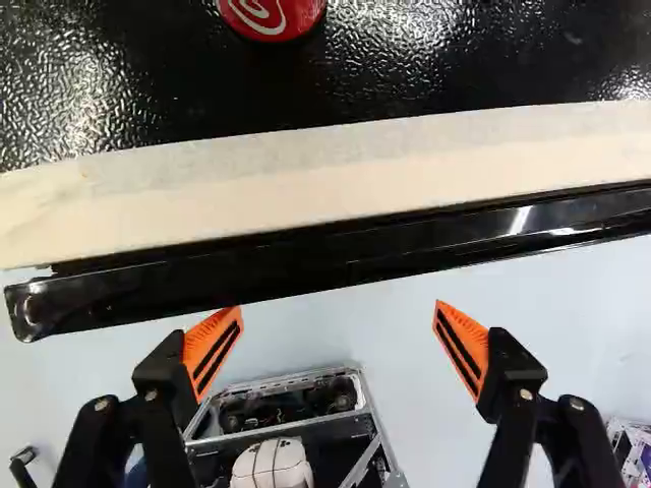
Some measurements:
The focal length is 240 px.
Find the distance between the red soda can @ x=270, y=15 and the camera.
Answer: Roughly 11.0 cm.
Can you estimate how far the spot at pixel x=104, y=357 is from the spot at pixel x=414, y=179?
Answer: It comes to 121.7 cm.
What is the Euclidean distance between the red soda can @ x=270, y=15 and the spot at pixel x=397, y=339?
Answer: Roughly 102.3 cm in a straight line.
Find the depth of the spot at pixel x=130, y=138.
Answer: The spot at pixel x=130, y=138 sits about 12.4 cm away.
